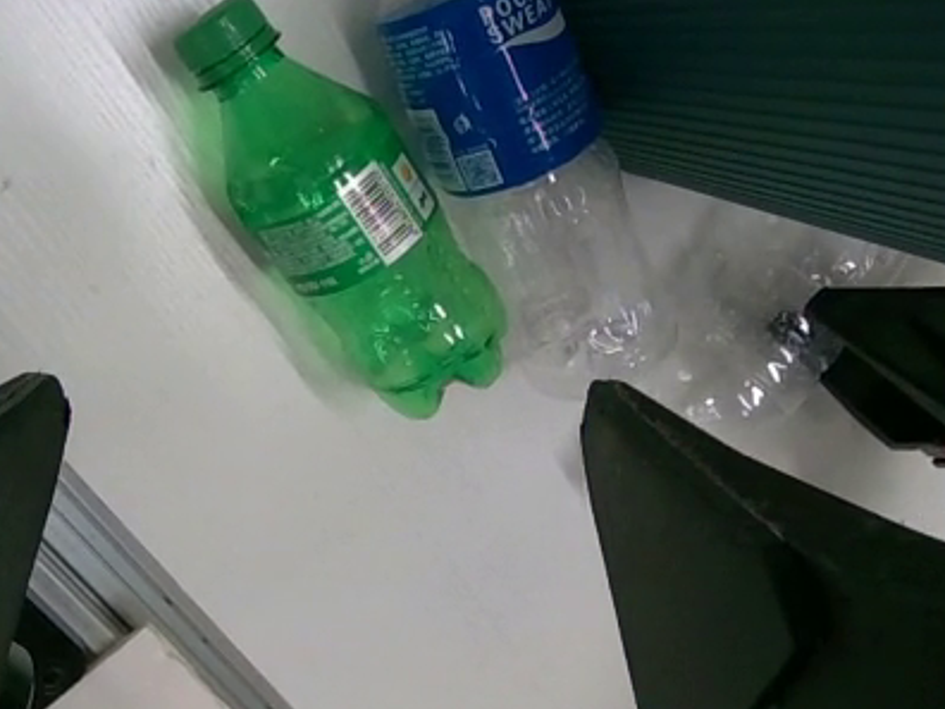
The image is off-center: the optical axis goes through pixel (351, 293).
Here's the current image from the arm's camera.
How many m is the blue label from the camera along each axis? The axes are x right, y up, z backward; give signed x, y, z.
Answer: [0.051, 0.056, -0.320]
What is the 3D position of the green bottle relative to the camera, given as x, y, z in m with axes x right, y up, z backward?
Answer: [-0.006, 0.022, -0.301]
